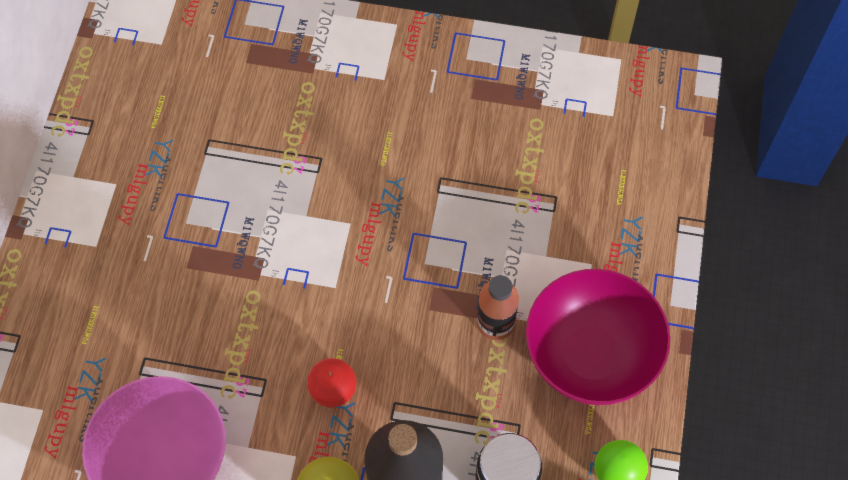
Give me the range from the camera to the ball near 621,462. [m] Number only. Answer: 1.6
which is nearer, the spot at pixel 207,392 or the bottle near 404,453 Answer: bottle near 404,453
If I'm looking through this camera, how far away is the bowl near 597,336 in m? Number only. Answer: 1.8
